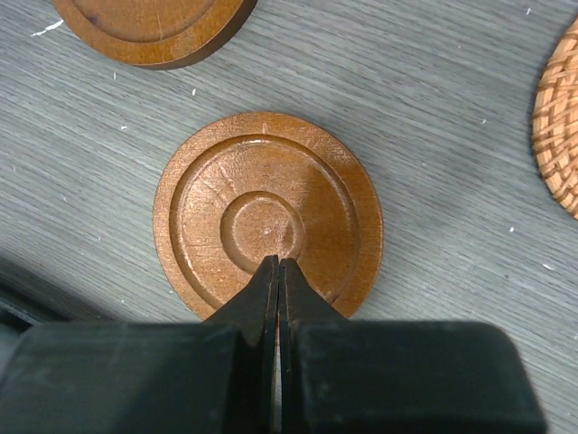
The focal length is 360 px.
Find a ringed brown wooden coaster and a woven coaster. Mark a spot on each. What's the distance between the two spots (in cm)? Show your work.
Ringed brown wooden coaster: pixel (262, 184), depth: about 16.0 cm
Woven coaster: pixel (554, 122), depth: about 13.0 cm
Difference in the image plane: about 11.2 cm
Depth difference = 16.0 - 13.0 = 3.0 cm
Straight-line distance = sqrt(difference in the image plane^2 + depth difference^2) = sqrt(11.2^2 + 3.0^2) = 11.6 cm
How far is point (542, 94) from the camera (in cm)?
13.0
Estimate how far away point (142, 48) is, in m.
0.155
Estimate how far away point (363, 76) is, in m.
0.147
